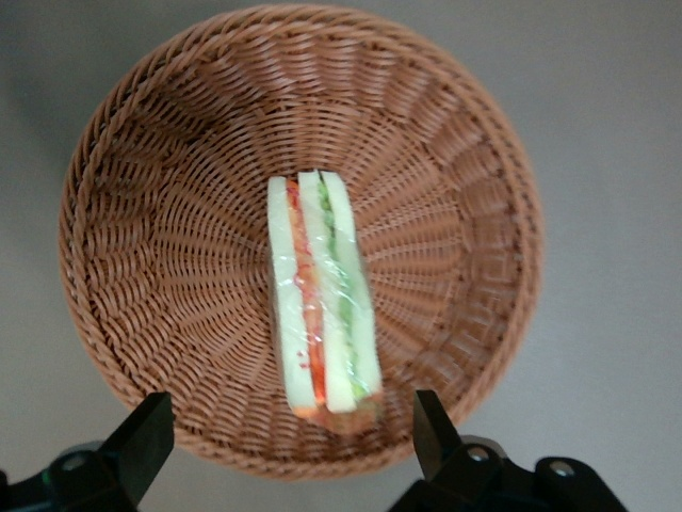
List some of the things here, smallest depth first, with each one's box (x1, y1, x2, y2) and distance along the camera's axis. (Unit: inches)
1. wrapped sandwich: [267, 171, 381, 434], 8.1 in
2. brown wicker basket: [60, 5, 542, 480], 11.3 in

